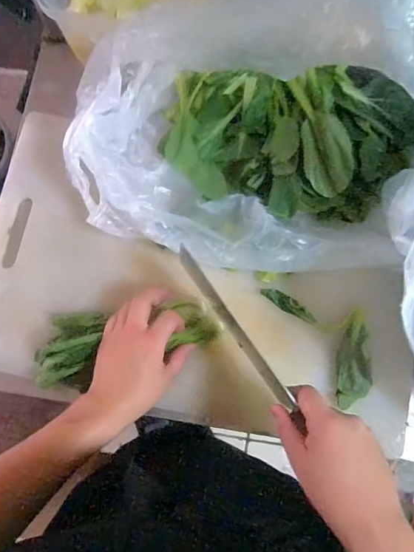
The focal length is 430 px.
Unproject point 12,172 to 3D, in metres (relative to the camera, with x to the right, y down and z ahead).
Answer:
(-0.258, -0.137, 0.566)

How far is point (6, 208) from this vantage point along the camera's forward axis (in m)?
0.56

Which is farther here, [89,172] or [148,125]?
[148,125]

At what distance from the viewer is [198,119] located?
512 mm

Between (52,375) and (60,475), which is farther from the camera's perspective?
(52,375)

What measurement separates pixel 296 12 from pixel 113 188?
261 millimetres

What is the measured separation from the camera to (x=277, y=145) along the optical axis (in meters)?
0.49

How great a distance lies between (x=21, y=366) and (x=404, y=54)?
1.631 ft

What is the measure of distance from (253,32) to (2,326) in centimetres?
41.9

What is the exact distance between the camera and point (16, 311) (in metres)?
0.53

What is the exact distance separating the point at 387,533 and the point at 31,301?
0.45 m

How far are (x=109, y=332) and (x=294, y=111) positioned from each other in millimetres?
335

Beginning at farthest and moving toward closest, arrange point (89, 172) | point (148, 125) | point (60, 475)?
1. point (148, 125)
2. point (89, 172)
3. point (60, 475)

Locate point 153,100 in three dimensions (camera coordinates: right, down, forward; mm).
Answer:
(-61, -196, 485)

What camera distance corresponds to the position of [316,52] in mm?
319

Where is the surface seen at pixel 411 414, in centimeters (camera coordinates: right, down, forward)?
(23.8, 16.2, 50.3)

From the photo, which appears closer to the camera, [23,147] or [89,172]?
[89,172]

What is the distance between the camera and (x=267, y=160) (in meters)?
0.49

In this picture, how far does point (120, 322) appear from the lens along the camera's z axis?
1.501 ft

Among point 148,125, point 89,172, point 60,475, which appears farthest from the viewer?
point 148,125

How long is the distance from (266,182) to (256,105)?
0.09 metres

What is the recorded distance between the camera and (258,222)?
1.524 feet

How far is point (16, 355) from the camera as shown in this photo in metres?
0.52
